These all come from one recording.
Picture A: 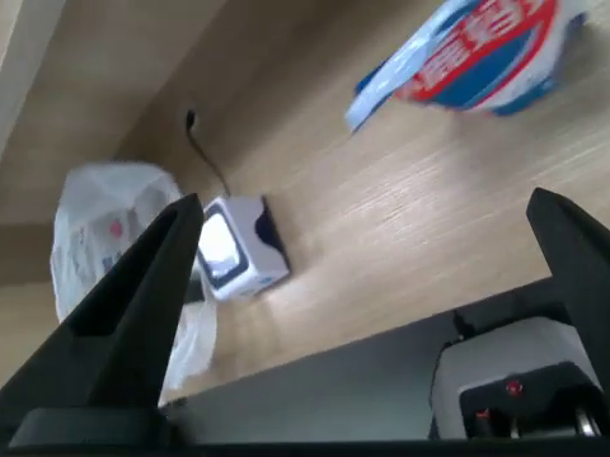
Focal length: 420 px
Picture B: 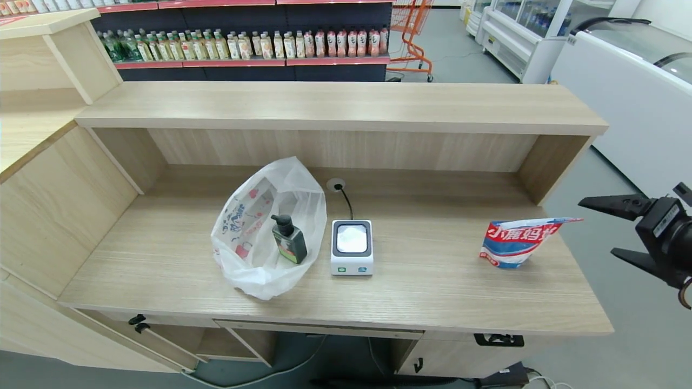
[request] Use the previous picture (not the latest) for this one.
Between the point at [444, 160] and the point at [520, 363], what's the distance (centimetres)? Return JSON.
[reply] {"estimate_cm": 65.3}
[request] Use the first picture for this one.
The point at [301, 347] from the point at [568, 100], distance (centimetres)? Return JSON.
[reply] {"estimate_cm": 36.1}
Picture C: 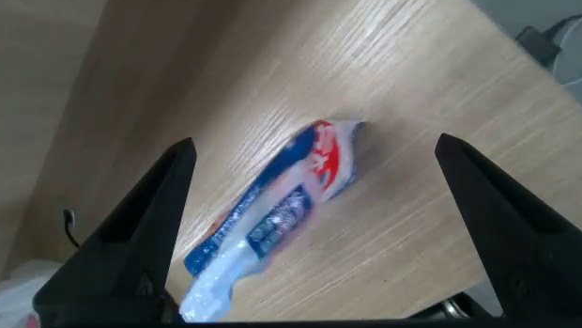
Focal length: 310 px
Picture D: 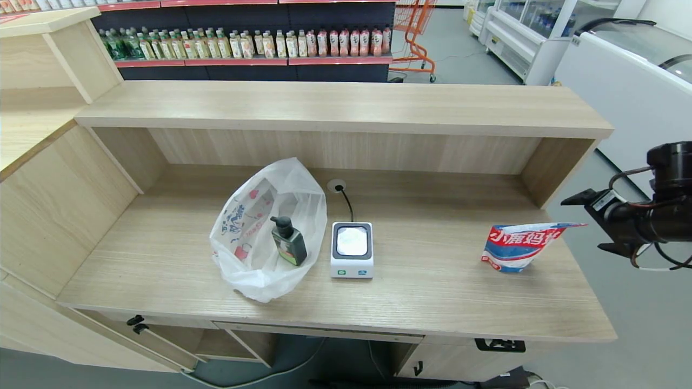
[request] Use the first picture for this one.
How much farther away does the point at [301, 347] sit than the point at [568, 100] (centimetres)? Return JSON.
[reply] {"estimate_cm": 18.7}
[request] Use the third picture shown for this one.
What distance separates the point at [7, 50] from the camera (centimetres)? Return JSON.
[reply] {"estimate_cm": 31.7}
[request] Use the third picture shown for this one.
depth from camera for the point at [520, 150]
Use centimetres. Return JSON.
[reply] {"estimate_cm": 22.0}
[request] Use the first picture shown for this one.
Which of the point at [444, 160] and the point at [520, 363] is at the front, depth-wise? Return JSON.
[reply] {"estimate": "point at [444, 160]"}
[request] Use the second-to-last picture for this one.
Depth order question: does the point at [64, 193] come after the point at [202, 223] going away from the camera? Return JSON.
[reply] {"estimate": true}
